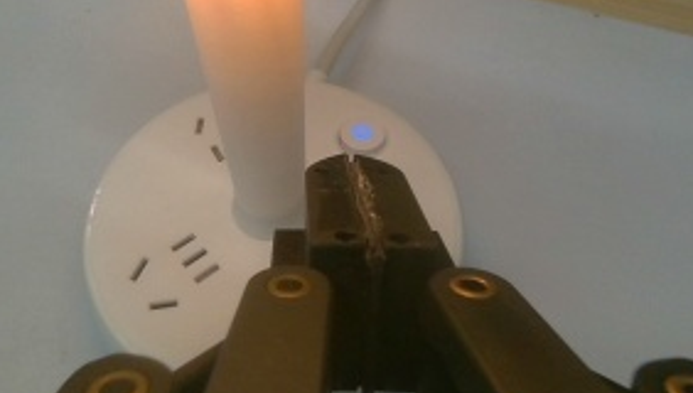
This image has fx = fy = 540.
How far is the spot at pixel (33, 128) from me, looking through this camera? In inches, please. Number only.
8.4
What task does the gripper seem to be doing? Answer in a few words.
Reaching to press a button
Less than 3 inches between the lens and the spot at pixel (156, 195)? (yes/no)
no
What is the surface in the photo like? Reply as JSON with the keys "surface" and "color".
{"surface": "plain flat surface", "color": "pale blue-grey"}
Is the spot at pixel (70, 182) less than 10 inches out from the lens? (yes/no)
yes
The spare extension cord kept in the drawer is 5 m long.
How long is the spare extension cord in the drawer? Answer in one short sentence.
The spare extension cord is 5 m long.
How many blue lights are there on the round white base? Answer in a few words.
One blue light
